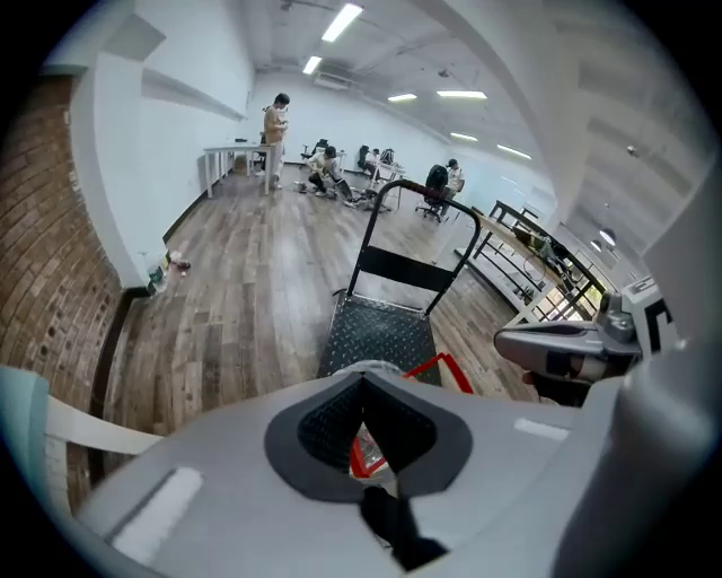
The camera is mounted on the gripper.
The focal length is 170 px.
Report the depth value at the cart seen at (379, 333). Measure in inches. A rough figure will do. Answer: 33in
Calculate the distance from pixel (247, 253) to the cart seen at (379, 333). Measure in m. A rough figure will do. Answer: 1.22m
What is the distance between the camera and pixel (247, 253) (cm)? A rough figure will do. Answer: 125cm
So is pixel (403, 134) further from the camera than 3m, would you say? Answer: Yes
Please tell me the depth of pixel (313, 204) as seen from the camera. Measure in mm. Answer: 2343mm
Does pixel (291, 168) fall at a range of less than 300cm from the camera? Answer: No
